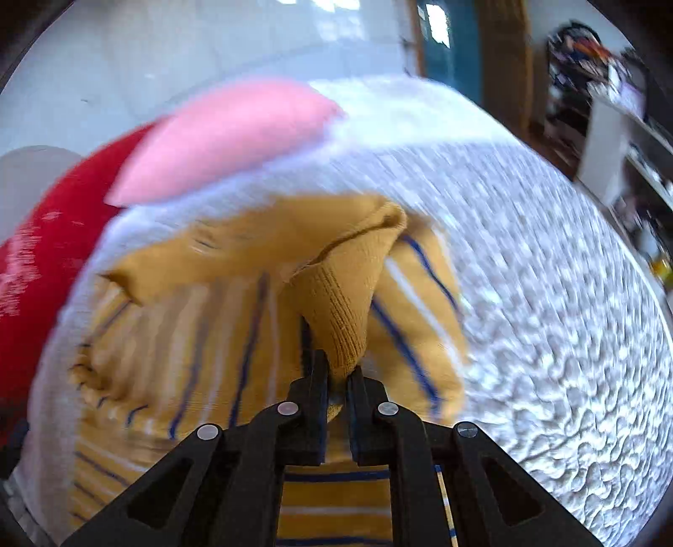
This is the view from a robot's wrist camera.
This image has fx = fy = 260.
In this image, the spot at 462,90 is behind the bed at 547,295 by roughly 221 cm.
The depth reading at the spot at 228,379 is 15 cm.
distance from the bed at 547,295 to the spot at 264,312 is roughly 22 cm
